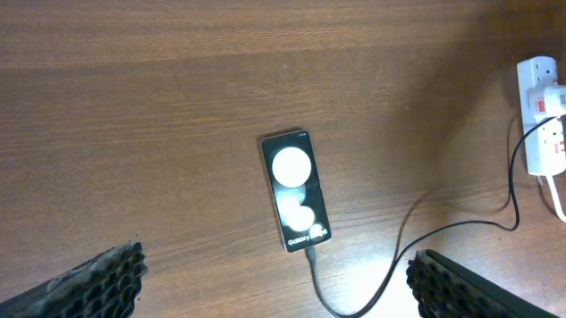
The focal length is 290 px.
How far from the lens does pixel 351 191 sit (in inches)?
17.25

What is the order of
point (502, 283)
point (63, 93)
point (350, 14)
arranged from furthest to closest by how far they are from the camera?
point (502, 283) > point (350, 14) > point (63, 93)

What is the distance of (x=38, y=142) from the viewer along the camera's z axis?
0.34 metres

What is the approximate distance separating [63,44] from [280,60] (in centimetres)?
27.2

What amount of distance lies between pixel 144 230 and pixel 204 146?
133 mm

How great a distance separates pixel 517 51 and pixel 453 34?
14.0 centimetres

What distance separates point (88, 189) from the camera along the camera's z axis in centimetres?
35.6

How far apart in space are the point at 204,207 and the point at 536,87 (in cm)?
58.5

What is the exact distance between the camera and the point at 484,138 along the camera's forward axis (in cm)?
50.0

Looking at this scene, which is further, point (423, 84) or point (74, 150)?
point (423, 84)

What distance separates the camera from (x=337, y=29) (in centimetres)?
43.9

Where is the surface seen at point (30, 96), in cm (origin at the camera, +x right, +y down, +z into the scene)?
(-30.1, -7.5, 34.4)

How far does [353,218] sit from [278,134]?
170 millimetres

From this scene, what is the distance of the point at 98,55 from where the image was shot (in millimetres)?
362

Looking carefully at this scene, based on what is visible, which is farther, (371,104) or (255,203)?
(371,104)

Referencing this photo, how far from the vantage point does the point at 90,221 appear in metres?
0.36

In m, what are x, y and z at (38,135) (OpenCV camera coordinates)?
(-0.292, -0.028, 0.345)

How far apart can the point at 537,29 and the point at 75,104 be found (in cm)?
76.9

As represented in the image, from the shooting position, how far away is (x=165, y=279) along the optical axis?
0.37 metres

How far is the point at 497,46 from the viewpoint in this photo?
51.2cm

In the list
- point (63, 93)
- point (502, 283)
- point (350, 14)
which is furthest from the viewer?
point (502, 283)

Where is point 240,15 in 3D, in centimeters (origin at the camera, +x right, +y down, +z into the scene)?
(-6.0, -20.0, 40.4)
